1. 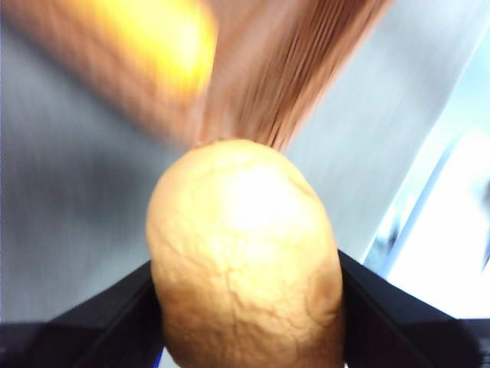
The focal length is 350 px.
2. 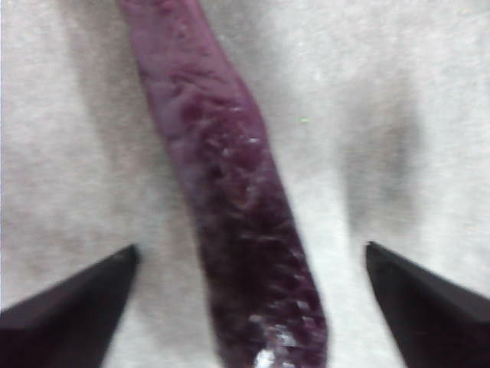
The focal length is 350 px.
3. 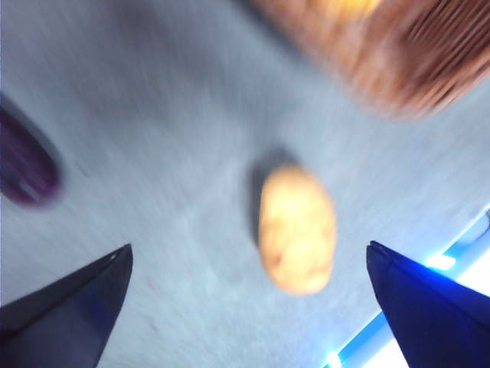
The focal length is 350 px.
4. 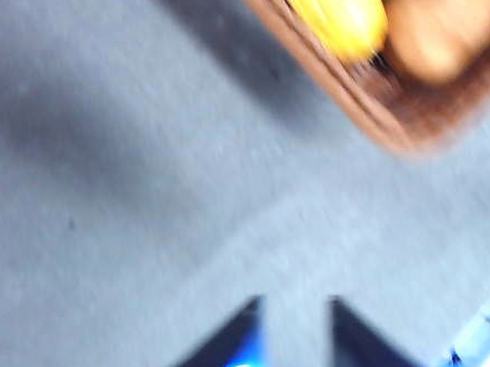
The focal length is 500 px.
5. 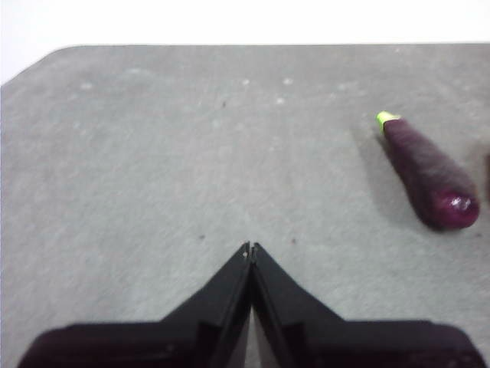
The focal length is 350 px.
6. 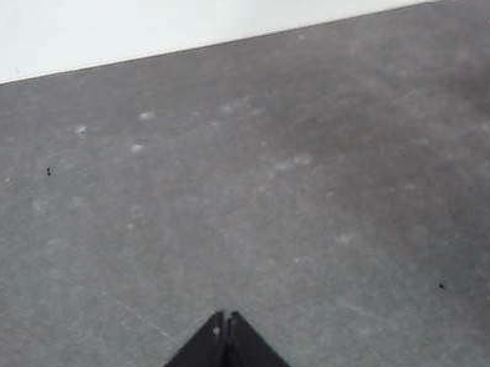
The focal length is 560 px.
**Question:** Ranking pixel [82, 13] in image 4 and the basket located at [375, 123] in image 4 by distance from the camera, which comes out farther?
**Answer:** Pixel [82, 13] in image 4

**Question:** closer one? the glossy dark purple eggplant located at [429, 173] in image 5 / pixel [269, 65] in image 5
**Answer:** The glossy dark purple eggplant located at [429, 173] in image 5

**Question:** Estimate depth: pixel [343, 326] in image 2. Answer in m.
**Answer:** 0.155 m

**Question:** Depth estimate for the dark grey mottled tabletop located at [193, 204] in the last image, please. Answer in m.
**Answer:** 0.412 m

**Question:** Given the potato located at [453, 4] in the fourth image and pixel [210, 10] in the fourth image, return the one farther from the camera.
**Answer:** Pixel [210, 10] in the fourth image

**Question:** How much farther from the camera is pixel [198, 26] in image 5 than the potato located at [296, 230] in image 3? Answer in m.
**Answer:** 0.445 m

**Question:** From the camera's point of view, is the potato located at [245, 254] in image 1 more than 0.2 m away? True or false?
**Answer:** False

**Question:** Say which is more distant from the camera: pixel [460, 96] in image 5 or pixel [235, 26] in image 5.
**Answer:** Pixel [235, 26] in image 5

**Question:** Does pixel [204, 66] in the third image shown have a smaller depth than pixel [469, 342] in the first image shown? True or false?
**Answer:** False

